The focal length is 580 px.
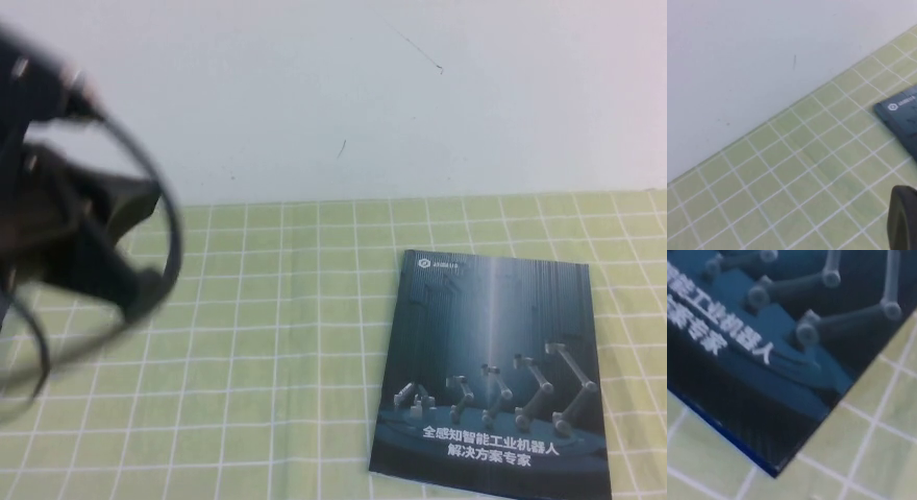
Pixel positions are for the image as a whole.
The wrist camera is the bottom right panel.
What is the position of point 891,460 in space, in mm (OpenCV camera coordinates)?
(56, 49, 328)

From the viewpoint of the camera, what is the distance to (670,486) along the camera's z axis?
304mm

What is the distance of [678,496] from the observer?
0.30 m

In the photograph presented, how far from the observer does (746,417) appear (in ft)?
1.06

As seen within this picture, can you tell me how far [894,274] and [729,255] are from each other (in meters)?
0.11

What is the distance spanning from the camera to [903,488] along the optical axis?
1.058 ft

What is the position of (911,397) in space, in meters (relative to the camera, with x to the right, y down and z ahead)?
(0.072, 0.013, 0.346)

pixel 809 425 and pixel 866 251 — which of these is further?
pixel 866 251

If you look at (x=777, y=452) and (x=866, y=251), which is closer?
(x=777, y=452)

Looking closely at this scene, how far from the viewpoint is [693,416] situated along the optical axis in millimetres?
321

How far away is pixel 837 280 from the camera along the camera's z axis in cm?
36.9

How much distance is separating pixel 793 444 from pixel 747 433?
2.6 centimetres

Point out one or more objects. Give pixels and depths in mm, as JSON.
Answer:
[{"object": "book", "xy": [768, 252], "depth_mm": 368}]

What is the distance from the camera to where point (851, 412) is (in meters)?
0.34

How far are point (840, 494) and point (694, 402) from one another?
9.4 centimetres

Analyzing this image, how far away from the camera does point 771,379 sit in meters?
0.34

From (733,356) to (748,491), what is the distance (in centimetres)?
7.8
